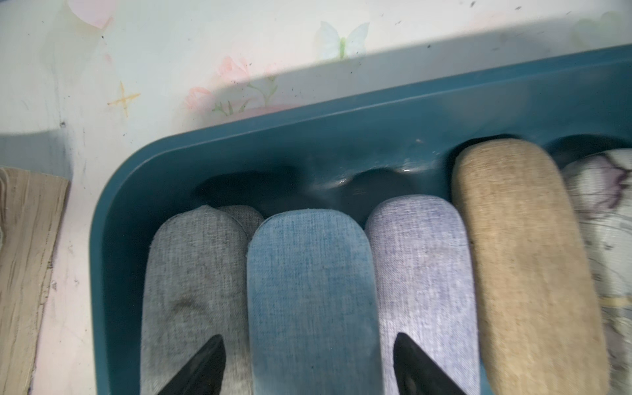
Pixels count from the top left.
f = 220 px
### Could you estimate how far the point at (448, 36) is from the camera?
176 mm

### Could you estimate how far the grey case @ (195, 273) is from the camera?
110 mm

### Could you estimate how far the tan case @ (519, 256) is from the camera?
127 mm

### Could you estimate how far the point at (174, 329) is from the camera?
108 mm

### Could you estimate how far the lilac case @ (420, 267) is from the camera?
126 mm

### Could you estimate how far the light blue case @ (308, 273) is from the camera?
95 mm

